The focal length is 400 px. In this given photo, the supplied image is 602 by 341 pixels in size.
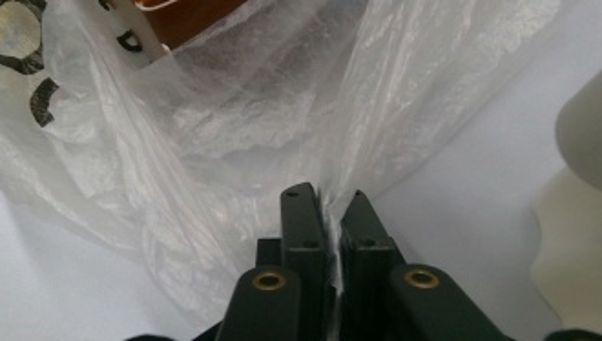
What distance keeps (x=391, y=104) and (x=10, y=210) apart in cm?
12.3

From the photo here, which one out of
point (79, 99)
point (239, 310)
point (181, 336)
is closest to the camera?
point (239, 310)

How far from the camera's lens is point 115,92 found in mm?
107

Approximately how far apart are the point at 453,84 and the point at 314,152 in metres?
0.045

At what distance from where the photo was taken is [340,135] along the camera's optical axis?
106 mm

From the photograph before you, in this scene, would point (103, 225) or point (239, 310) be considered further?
point (103, 225)

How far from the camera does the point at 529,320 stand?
0.108m

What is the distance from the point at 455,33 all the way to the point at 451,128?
1.19 inches

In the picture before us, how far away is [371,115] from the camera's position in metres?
0.107

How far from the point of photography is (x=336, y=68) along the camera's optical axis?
4.66 inches

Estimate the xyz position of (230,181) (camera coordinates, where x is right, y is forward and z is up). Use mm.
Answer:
(-19, 104, -3)

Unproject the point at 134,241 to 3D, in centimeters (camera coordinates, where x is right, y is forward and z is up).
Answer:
(-4.2, 9.7, -1.8)

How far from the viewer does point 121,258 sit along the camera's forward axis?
10.2 centimetres

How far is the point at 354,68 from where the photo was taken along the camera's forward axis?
0.116 metres

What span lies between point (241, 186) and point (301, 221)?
2.8 centimetres

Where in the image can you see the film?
(219,123)

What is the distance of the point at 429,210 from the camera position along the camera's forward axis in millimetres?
120
